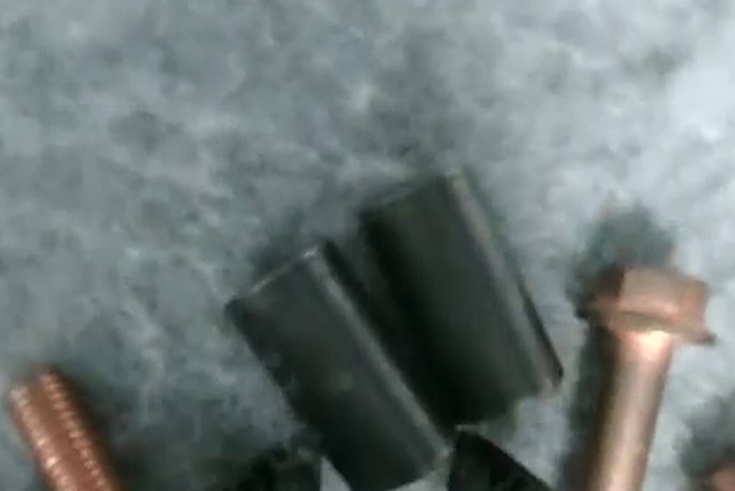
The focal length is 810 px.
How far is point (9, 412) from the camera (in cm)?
11.1
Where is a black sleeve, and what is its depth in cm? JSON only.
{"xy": [329, 369], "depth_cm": 10.3}
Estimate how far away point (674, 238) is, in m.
0.128
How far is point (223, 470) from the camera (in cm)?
11.7
